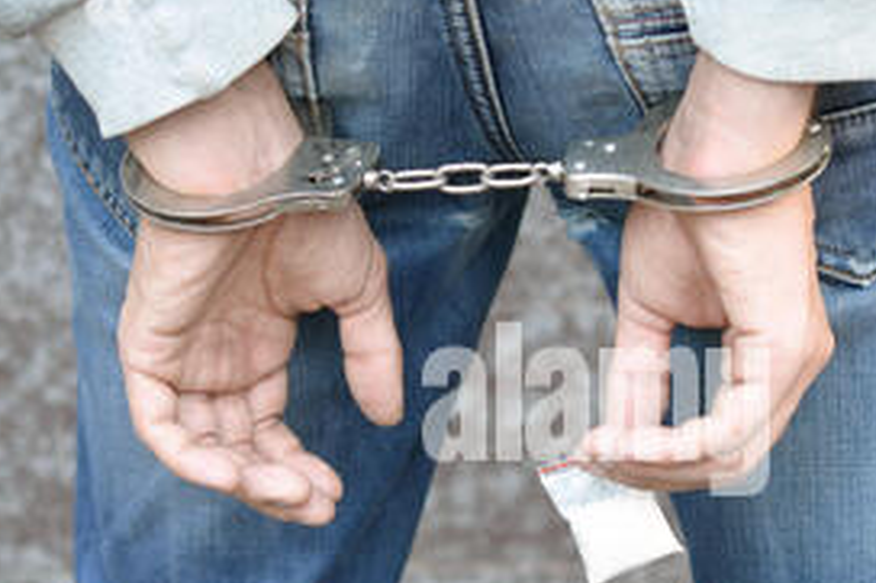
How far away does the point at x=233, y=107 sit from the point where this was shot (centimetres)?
Approximately 80.9 cm
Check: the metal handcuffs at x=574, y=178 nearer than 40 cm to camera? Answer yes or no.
No
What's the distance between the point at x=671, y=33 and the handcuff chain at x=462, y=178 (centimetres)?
Approximately 11.4 cm
